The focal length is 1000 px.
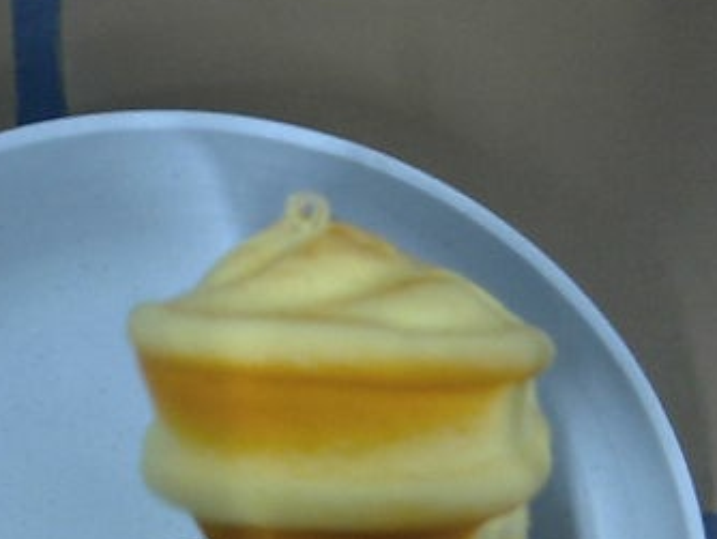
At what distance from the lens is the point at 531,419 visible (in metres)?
0.180

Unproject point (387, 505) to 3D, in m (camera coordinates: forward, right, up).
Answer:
(0.140, 0.004, -0.033)

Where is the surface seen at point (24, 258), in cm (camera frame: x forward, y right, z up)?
(18.3, -6.3, 0.2)

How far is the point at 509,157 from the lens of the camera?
0.649 ft

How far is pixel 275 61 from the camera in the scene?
0.189 m

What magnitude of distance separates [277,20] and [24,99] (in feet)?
0.166

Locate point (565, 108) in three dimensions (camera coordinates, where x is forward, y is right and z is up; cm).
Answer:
(19.7, 4.0, 3.1)

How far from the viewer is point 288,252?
15.3 centimetres

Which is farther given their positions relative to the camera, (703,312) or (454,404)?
(703,312)

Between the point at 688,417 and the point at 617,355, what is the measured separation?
0.038 meters

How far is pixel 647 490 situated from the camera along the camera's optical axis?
0.193 metres

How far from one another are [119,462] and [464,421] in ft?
0.276

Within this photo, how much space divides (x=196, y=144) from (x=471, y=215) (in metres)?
0.050

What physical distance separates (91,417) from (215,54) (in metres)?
0.075

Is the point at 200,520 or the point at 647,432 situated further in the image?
the point at 647,432

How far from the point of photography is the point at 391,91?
0.193m

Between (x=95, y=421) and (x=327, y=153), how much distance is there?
7.2 centimetres

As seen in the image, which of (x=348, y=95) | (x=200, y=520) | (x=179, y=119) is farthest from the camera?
(x=348, y=95)

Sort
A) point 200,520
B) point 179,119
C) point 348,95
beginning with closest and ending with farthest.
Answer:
point 200,520 < point 179,119 < point 348,95

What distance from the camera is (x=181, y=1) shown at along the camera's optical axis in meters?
0.185

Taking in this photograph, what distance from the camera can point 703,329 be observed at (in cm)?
20.9

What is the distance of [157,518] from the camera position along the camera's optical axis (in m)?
0.200

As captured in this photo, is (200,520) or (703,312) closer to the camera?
(200,520)
